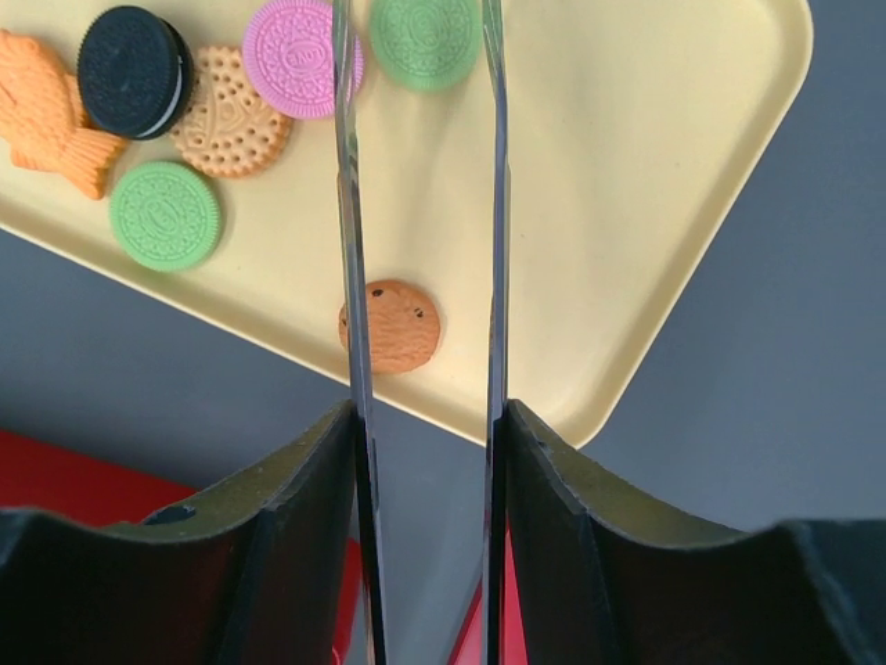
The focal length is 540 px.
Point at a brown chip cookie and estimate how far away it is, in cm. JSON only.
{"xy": [391, 326], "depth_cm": 23.3}
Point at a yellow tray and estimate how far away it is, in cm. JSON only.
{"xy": [665, 208], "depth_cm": 23.1}
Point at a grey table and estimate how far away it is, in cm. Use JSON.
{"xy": [775, 457], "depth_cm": 26.2}
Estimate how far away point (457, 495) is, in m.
0.262
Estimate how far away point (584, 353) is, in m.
0.246
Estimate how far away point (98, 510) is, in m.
0.223
